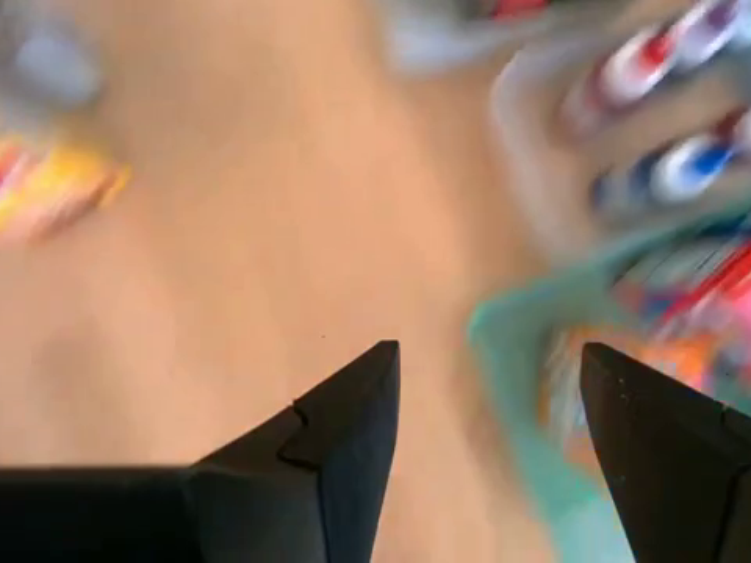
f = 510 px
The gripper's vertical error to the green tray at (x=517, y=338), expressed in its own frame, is 0.11 m down.
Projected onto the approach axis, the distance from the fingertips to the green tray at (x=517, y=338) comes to 0.22 m.
